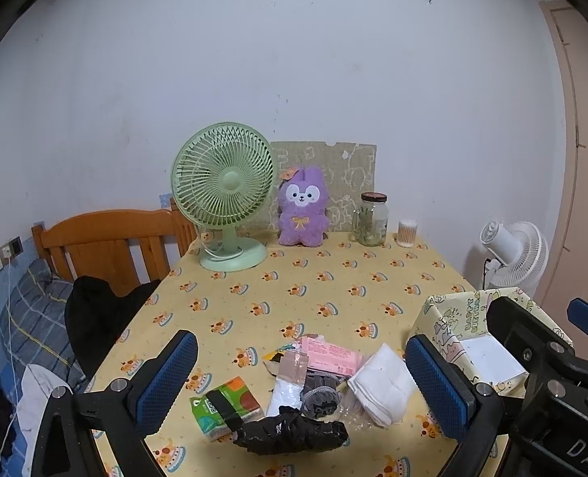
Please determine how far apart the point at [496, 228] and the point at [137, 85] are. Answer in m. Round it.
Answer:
Measured point to point, the point at [496, 228] and the point at [137, 85] are 1.25 m apart.
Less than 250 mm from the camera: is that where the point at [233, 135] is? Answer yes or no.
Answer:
No
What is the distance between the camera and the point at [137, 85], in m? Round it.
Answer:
Looking through the camera, the point at [137, 85] is about 0.58 m away.
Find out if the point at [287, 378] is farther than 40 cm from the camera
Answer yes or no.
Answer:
No
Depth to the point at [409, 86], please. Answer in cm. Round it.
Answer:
The point at [409, 86] lies at roughly 61 cm from the camera.
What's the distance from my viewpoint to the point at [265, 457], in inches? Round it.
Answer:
From the viewpoint of this photo, the point at [265, 457] is 7 in away.
